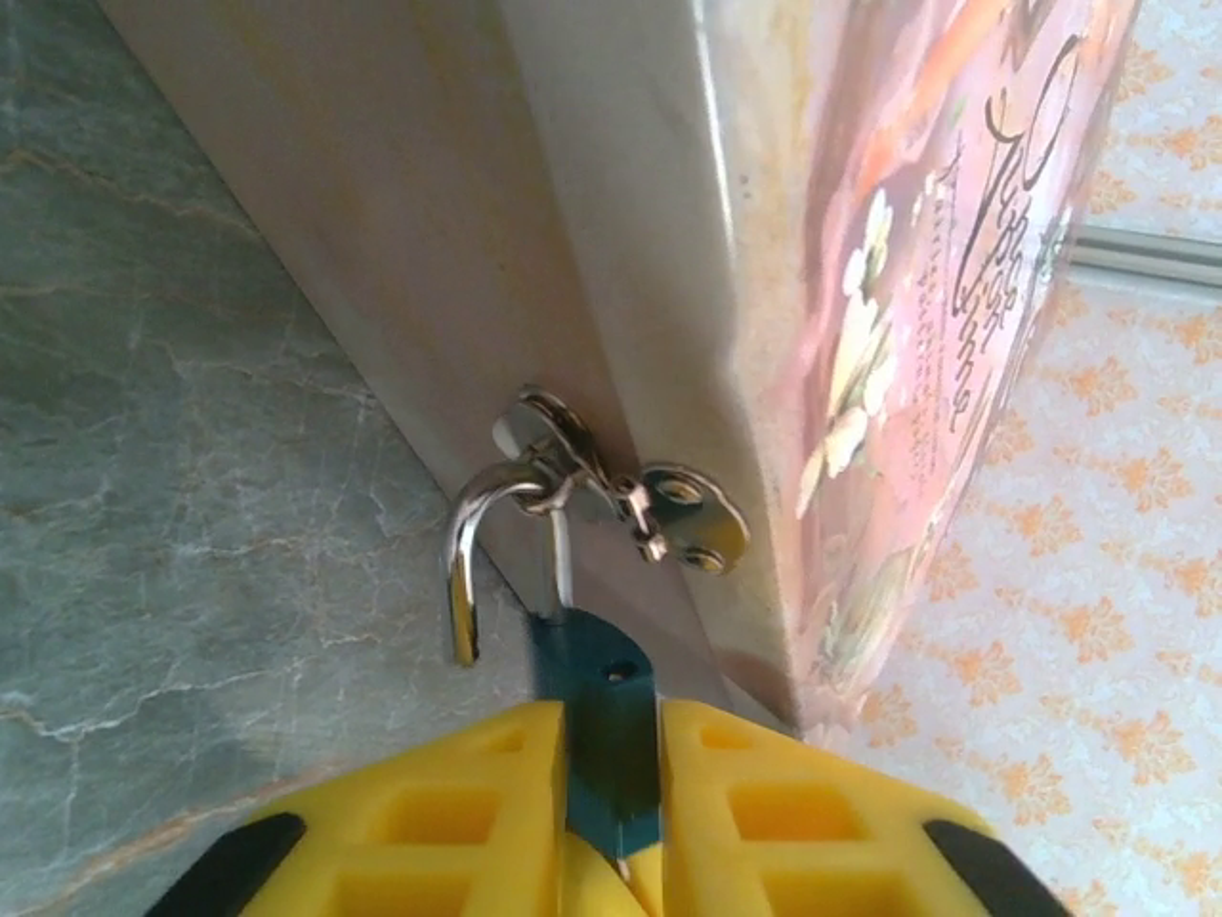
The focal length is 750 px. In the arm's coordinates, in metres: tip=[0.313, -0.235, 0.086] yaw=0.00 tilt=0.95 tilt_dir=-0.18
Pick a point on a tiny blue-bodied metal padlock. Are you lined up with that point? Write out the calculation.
Tiny blue-bodied metal padlock: pixel (596, 669)
Where the gripper would land if lowered vertically: (611, 738)
Gap right in the picture: about 0.003 m
Gap up in the picture: about 0.008 m
Picture right, in the arm's axes = (cos(yaw), sin(yaw)) = (cos(0.00), sin(0.00)) = (1.000, 0.000)
Picture up, in the arm's axes = (-sin(yaw), cos(yaw)) = (0.000, 1.000)
Move = gap right * picture right + gap up * picture up = 0.003 * (1.000, 0.000) + 0.008 * (0.000, 1.000) = (0.003, 0.008) m
New position = tip + move = (0.313, -0.235) + (0.003, 0.008) = (0.316, -0.227) m
Distance to move = sqrt(0.003^2 + 0.008^2) = 0.009 m
Lined up (within 0.02 m)? 0.009 < 0.02, so yes
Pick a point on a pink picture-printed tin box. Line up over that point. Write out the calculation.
Pink picture-printed tin box: pixel (917, 285)
Where the gripper would land if lowered vertically: (611, 738)
Gap right in the picture: about 0.055 m
Gap up in the picture: about 0.043 m
Picture right, in the arm's axes = (cos(yaw), sin(yaw)) = (cos(0.00), sin(0.00)) = (1.000, 0.000)
Picture up, in the arm's axes = (-sin(yaw), cos(yaw)) = (0.000, 1.000)
Move = gap right * picture right + gap up * picture up = 0.055 * (1.000, 0.000) + 0.043 * (0.000, 1.000) = (0.055, 0.043) m
New position = tip + move = (0.313, -0.235) + (0.055, 0.043) = (0.368, -0.192) m
Distance to move = sqrt(0.055^2 + 0.043^2) = 0.070 m
Lined up to begin with (within 0.02 m)? 0.070 >= 0.02, so no
